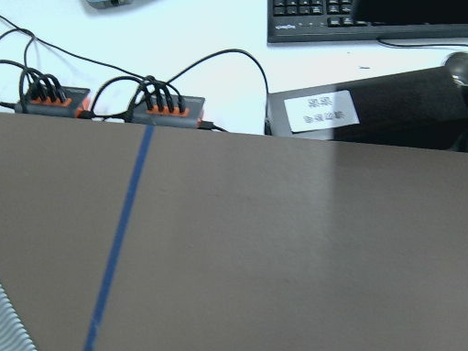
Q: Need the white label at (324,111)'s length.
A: About 8.0 centimetres.
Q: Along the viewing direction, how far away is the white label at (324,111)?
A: About 50.9 centimetres.
